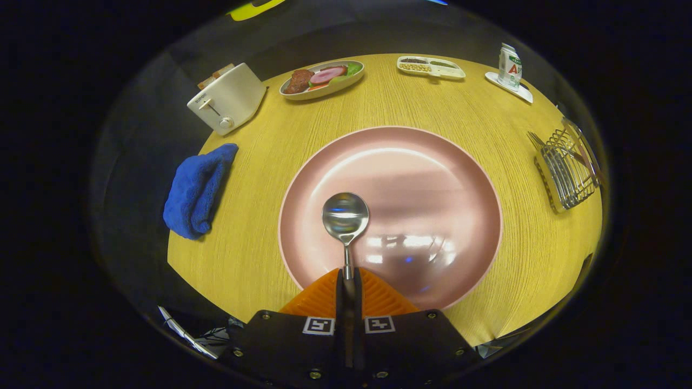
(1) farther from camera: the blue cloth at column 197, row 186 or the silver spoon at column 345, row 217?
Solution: The blue cloth.
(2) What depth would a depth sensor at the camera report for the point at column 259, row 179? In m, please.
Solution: 0.229 m.
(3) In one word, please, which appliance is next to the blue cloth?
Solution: Toaster
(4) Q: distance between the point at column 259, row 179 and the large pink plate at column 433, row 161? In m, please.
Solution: 0.224 m.
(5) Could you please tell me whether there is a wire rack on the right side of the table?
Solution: Yes, there is a wire rack on the right side of the table.
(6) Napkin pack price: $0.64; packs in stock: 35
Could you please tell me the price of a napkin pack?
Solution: $0.64 per pack
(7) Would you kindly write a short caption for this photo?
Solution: A gripper holds a metal spoon over a pink plate on a wooden table set with kitchen items.
